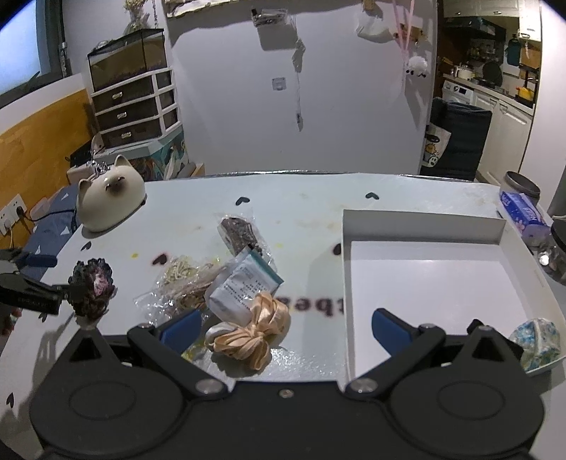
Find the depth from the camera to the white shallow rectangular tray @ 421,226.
Approx. 39.1 cm
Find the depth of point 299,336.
Approx. 29.8 cm
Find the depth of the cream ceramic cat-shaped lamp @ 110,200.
Approx. 45.5 cm
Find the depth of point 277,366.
Approx. 27.0 cm
